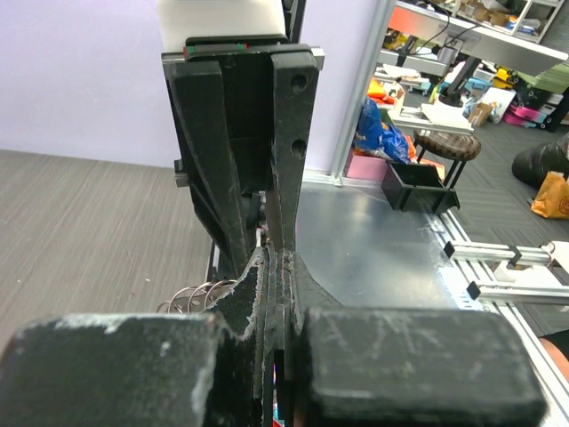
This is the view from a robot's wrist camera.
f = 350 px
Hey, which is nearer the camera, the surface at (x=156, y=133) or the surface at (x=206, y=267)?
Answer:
the surface at (x=206, y=267)
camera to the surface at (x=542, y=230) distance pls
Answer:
97.5 inches
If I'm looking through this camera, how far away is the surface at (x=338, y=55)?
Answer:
29.8 inches
